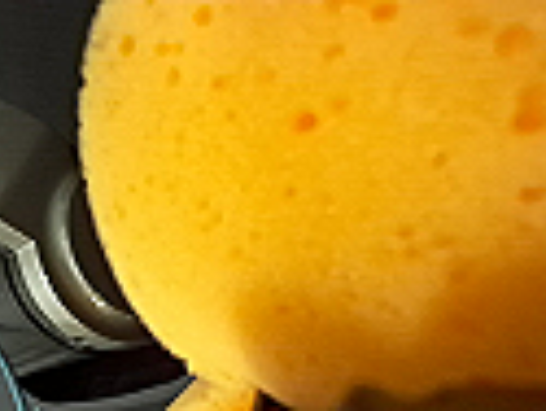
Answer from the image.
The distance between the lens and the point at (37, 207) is 19cm.
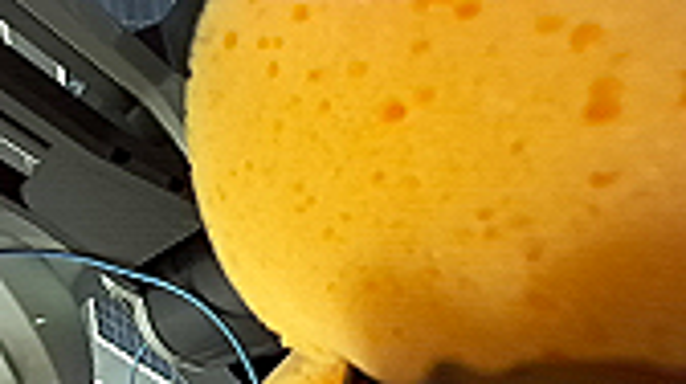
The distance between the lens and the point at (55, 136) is 17cm.
